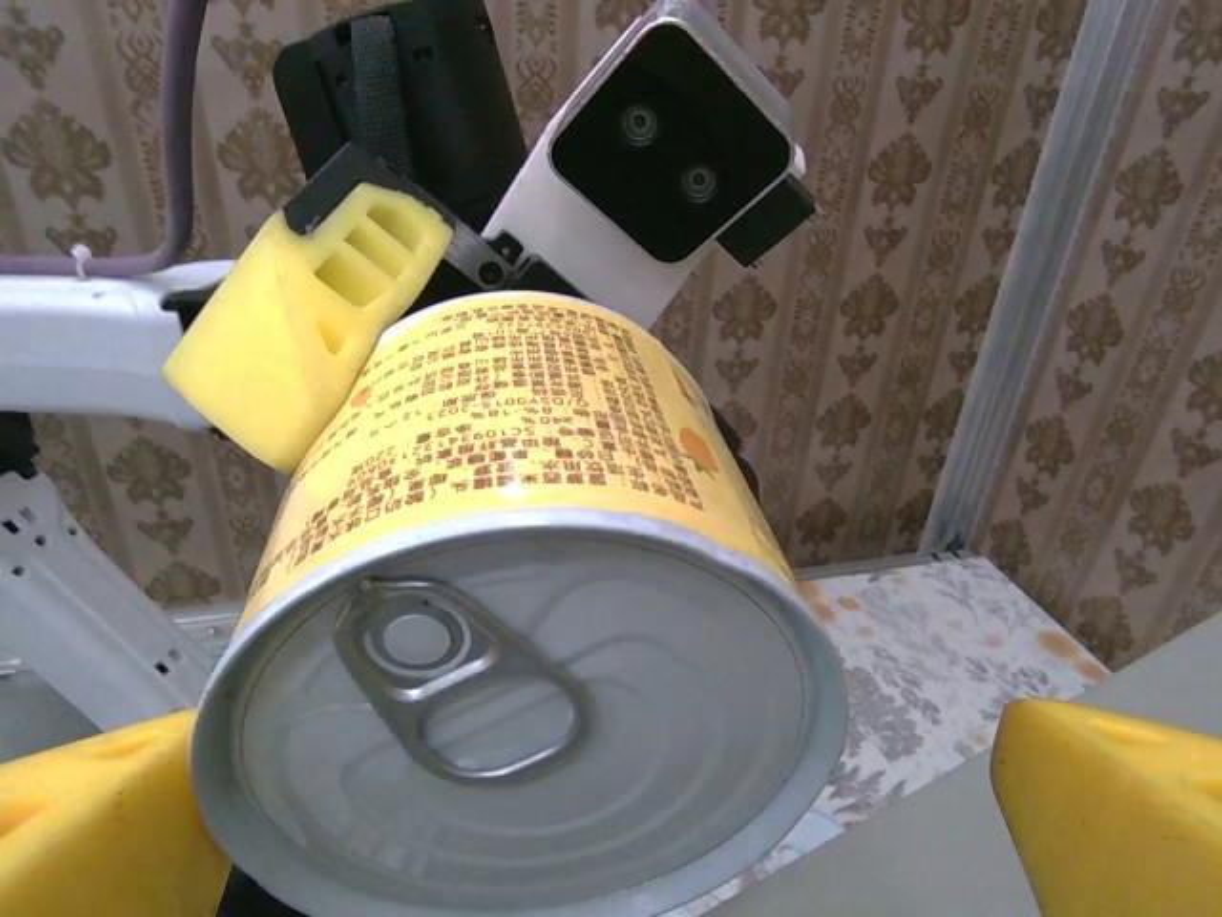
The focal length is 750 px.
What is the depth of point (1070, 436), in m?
0.785
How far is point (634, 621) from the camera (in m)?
0.078
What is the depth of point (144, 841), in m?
0.073
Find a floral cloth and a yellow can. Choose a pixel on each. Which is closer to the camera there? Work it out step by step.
Floral cloth: pixel (944, 640), depth ≈ 76.3 cm
Yellow can: pixel (527, 677), depth ≈ 7.9 cm
Compare the depths: 7.9 < 76.3
Closer to the camera: yellow can
